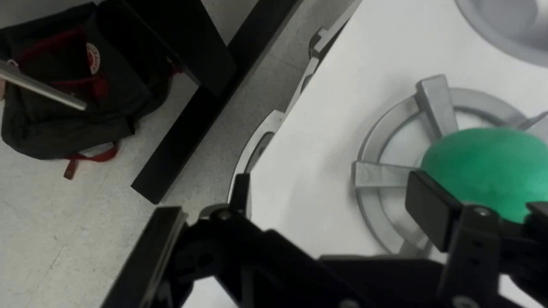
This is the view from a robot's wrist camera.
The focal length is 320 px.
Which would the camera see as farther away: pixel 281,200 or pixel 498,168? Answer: Pixel 281,200, I'd say.
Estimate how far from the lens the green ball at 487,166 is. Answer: Maybe 155 mm.
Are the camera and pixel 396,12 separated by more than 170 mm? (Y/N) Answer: Y
